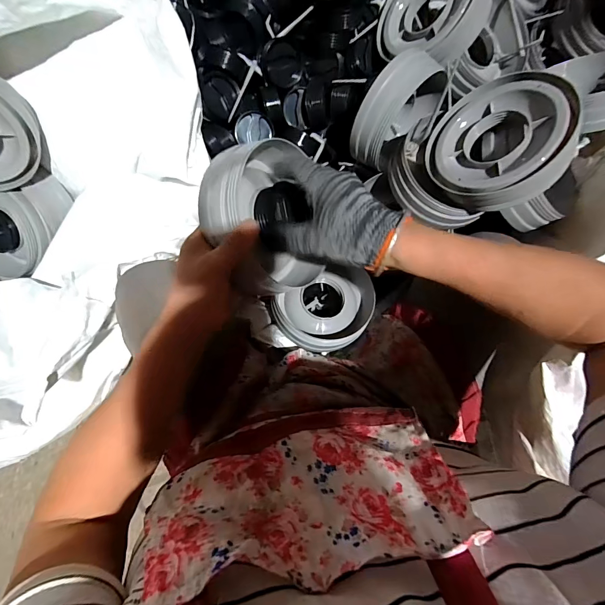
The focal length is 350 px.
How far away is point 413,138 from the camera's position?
527 millimetres

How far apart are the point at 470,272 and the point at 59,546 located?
1.258 feet

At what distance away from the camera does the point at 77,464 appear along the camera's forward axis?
0.981ft

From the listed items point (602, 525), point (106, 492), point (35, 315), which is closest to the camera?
point (602, 525)

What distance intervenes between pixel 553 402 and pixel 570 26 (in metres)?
0.67

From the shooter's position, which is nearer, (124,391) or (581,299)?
(581,299)

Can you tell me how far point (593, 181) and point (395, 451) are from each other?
48.4 cm

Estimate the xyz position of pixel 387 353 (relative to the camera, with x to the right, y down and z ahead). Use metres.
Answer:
(0.122, 0.073, 0.499)

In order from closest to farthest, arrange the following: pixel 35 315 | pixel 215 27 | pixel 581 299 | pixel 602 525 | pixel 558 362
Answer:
1. pixel 602 525
2. pixel 581 299
3. pixel 558 362
4. pixel 35 315
5. pixel 215 27

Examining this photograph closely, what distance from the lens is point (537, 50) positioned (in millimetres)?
657

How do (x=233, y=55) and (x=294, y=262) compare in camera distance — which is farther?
(x=233, y=55)

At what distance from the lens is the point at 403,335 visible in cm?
48.6

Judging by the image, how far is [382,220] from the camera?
0.30 m

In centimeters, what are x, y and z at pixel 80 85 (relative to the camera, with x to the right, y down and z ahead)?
(-31.9, -31.2, 50.4)

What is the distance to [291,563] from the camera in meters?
0.21

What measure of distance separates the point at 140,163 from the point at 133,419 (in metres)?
0.36

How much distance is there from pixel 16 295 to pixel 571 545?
66.5cm

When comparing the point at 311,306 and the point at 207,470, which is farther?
the point at 311,306

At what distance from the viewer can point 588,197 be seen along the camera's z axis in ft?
1.61

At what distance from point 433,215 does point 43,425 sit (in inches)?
28.88

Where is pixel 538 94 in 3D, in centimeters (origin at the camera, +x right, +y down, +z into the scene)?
(27.8, -24.5, 41.3)

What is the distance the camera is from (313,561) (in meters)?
0.21

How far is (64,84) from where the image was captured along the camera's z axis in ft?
1.65
